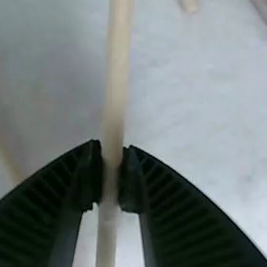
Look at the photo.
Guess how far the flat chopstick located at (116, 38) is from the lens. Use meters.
Approx. 0.138 meters
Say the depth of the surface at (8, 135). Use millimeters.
Approx. 169 millimeters
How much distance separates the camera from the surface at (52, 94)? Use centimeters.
Approx. 16.9 centimeters
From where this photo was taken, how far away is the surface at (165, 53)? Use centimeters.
Approx. 16.8 centimeters
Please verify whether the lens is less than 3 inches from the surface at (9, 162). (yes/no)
No
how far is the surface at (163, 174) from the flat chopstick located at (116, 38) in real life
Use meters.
Approx. 0.047 meters
